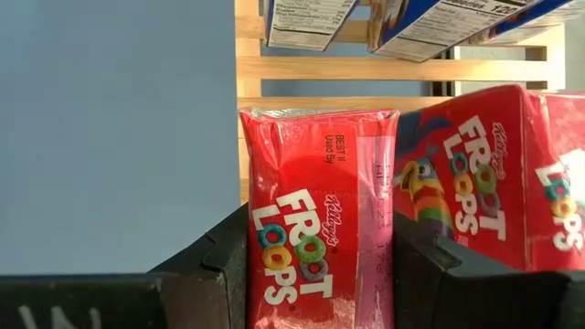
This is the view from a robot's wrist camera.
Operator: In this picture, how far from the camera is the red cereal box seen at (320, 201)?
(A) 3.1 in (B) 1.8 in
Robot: A
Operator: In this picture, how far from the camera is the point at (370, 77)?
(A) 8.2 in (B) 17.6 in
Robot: A
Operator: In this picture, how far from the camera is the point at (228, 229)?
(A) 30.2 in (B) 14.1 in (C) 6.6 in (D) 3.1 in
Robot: D
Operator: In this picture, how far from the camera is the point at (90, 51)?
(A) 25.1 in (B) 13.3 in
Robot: B
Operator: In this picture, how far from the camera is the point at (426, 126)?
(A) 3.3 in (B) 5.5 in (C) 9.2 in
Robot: B
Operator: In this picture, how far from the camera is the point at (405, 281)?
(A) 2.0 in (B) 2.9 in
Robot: B
